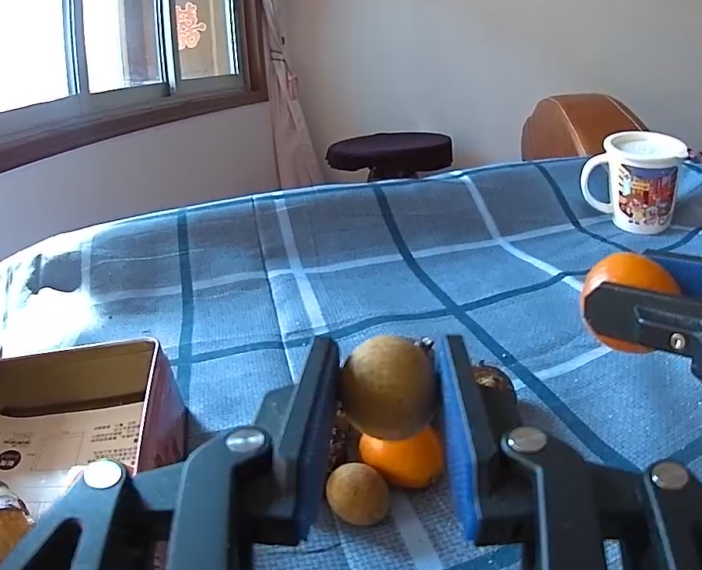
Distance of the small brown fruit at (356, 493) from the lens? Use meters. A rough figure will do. 0.2 m
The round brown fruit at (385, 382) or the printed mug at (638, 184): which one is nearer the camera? the round brown fruit
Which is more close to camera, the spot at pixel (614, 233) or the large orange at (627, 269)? the large orange at (627, 269)
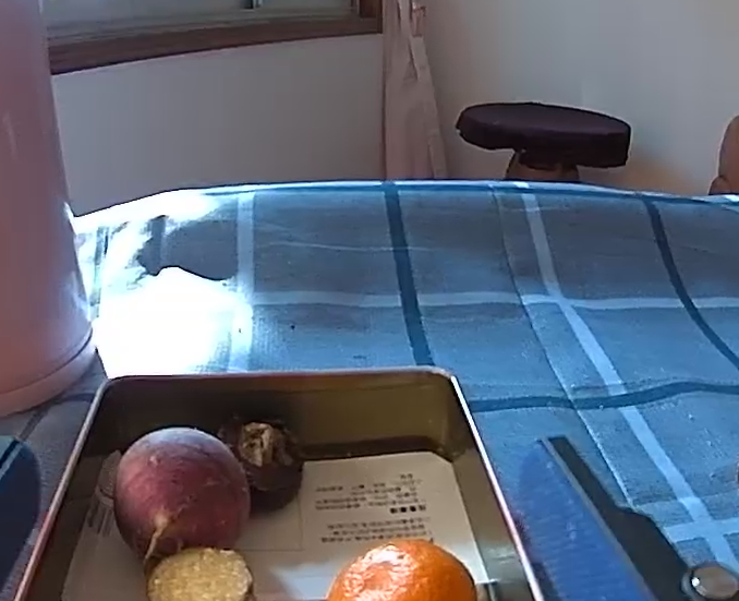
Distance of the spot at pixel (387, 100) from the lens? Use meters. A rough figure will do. 2.4 m
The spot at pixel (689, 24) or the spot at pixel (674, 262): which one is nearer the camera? the spot at pixel (674, 262)
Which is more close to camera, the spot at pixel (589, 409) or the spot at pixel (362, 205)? the spot at pixel (589, 409)
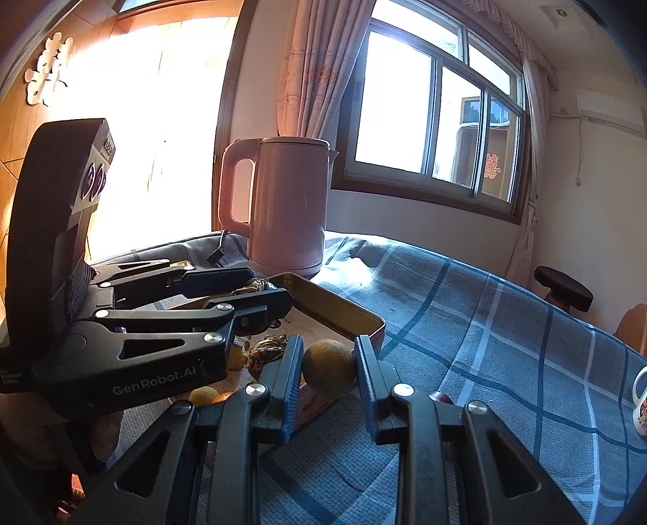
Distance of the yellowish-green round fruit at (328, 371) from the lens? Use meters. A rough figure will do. 0.1 m
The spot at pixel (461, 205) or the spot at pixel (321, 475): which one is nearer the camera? the spot at pixel (321, 475)
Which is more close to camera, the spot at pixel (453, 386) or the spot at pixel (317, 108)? the spot at pixel (453, 386)
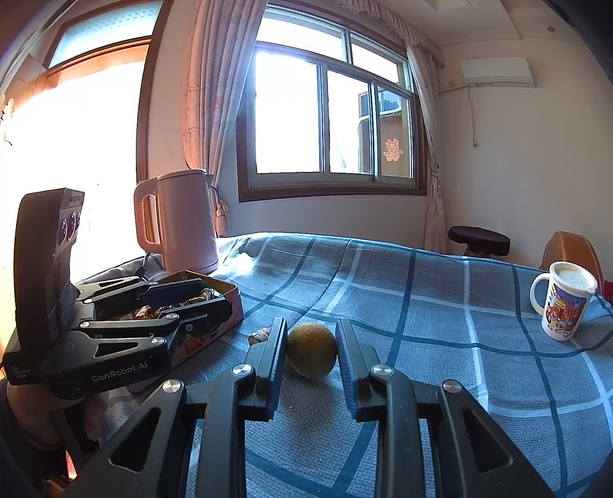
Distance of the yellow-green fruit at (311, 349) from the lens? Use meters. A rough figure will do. 0.1 m
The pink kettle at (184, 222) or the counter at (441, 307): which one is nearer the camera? the counter
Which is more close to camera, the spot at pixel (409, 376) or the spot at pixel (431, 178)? the spot at pixel (409, 376)
